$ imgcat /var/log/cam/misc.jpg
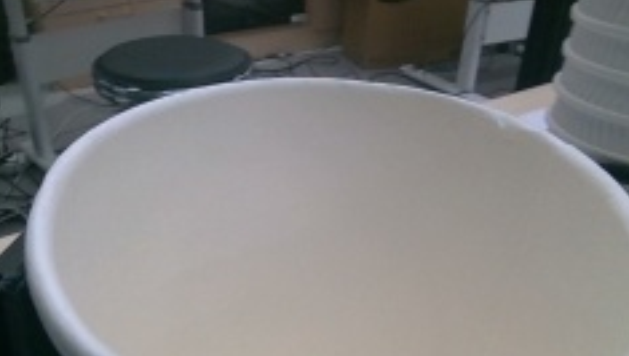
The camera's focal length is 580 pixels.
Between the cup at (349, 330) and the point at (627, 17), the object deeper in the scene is the point at (627, 17).
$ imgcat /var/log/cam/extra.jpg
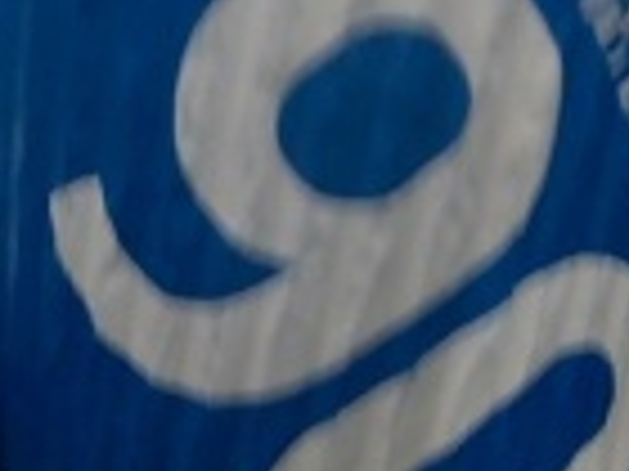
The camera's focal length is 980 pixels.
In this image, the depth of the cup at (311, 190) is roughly 6.3 centimetres.
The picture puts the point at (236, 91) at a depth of 6.2 centimetres.
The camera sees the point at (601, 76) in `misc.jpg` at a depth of 22.4 centimetres.
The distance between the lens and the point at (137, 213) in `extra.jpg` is 6.5 centimetres.
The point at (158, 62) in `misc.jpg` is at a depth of 111.4 centimetres.
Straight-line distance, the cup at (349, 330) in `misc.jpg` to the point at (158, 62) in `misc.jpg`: 108.3 centimetres.
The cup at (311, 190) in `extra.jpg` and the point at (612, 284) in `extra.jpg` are 2.3 centimetres apart.
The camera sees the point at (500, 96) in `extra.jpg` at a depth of 6.3 centimetres.
